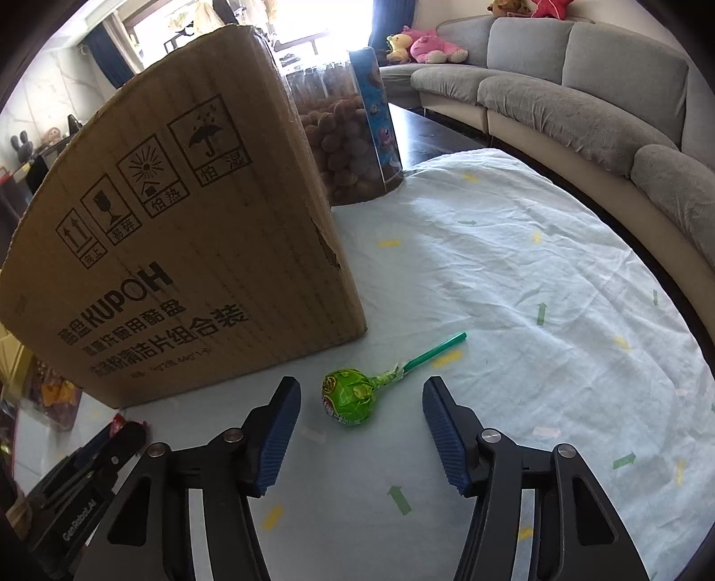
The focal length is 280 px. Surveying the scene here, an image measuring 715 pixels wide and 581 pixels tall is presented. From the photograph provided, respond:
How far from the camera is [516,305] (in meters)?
0.138

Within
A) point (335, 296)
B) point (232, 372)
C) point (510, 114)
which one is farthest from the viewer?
point (510, 114)

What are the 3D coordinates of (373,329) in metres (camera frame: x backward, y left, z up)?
(-0.152, -0.007, -0.012)

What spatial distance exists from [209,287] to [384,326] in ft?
0.305

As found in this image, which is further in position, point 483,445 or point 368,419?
point 368,419

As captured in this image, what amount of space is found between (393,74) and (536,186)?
162.4cm

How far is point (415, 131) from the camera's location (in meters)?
0.356

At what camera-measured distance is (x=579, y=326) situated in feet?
0.389

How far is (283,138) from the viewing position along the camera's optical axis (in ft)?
0.209

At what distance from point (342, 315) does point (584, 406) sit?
0.129 meters

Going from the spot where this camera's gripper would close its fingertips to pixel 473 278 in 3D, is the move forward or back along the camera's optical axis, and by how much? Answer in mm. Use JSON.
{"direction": "forward", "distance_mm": 28}

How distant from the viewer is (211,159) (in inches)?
2.36

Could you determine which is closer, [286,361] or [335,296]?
[335,296]

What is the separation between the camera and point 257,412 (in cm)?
9.0

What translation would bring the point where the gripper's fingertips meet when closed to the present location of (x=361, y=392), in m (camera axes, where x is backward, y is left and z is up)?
(0.019, 0.001, 0.002)

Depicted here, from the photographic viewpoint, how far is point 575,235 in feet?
0.516

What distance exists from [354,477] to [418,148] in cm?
35.5

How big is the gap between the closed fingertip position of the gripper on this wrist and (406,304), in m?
0.054

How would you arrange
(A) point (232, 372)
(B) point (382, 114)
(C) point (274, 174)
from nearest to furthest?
(C) point (274, 174) → (A) point (232, 372) → (B) point (382, 114)

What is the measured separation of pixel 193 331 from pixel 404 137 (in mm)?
374

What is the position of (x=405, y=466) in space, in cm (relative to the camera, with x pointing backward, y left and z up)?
(-10.4, -1.9, -6.8)

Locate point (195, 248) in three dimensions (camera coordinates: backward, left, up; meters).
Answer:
(-0.080, 0.056, 0.020)

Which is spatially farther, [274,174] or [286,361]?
[286,361]

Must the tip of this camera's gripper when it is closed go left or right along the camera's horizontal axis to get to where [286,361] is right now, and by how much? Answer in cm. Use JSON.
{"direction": "left", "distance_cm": 4.4}

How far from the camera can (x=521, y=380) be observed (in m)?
0.113

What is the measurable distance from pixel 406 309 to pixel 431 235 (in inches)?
2.63

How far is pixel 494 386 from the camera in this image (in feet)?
0.379
